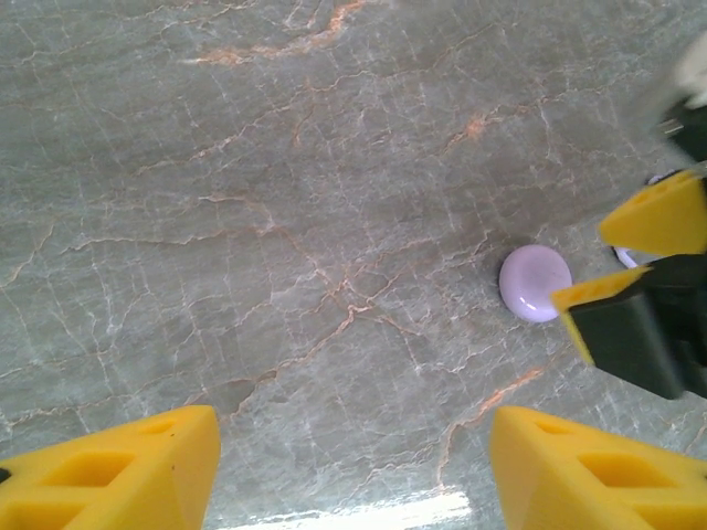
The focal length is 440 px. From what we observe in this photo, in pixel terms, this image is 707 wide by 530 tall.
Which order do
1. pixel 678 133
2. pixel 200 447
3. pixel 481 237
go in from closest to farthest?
pixel 200 447 → pixel 678 133 → pixel 481 237

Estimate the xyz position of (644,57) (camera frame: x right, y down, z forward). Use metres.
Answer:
(0.245, -0.172, 0.356)

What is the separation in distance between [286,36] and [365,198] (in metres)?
0.109

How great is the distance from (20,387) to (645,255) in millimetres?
403

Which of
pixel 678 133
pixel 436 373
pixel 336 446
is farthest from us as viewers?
pixel 436 373

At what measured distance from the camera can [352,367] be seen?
9.71 inches

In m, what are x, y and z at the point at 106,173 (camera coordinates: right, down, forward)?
(-0.124, -0.047, 0.221)

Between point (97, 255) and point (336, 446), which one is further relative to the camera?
point (336, 446)

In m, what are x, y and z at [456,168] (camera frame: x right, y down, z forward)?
(0.072, -0.064, 0.286)

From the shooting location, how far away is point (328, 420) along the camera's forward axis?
9.39 inches

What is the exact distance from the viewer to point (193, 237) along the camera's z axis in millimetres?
230

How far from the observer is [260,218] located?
242mm

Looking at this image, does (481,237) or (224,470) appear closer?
(224,470)

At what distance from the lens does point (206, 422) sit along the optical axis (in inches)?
3.37

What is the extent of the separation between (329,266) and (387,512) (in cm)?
14.2

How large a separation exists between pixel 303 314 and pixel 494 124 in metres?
0.187

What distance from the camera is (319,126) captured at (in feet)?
0.853

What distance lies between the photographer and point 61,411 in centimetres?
20.1

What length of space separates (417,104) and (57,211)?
0.216 metres

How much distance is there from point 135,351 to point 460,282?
7.46 inches

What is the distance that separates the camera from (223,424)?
0.222m

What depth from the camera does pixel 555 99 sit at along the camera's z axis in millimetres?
320

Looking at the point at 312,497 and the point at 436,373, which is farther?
the point at 436,373
